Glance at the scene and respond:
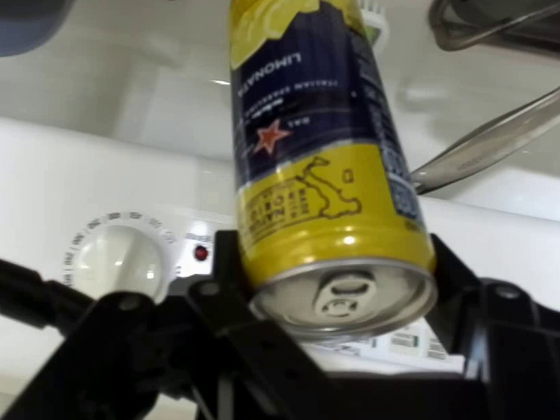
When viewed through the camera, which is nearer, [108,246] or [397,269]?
[397,269]

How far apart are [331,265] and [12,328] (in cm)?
24.9

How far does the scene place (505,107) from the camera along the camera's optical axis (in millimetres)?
425

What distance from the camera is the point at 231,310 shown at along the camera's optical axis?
0.113m

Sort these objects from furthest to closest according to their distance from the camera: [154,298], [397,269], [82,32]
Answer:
[82,32], [154,298], [397,269]

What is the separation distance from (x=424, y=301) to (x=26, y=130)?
10.96 inches

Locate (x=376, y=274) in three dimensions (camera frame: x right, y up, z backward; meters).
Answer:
(0.025, -0.017, -0.137)

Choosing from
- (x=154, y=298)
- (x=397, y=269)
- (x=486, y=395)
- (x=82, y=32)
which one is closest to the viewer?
(x=486, y=395)

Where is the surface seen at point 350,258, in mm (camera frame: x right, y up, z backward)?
(18, -12, -131)

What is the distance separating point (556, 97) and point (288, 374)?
0.273m

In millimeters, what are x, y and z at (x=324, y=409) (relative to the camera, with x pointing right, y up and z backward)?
(7, -30, -77)

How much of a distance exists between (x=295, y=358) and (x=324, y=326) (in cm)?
6.6

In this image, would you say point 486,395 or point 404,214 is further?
point 404,214

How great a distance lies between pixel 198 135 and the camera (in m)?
0.395

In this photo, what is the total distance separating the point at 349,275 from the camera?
0.135m

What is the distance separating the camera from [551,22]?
1.214 feet

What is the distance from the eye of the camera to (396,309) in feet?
0.495

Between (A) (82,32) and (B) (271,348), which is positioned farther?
(A) (82,32)

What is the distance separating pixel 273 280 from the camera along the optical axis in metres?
0.135

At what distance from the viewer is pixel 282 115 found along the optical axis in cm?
15.8

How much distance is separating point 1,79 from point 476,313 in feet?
1.284

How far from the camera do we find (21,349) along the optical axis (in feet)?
0.968
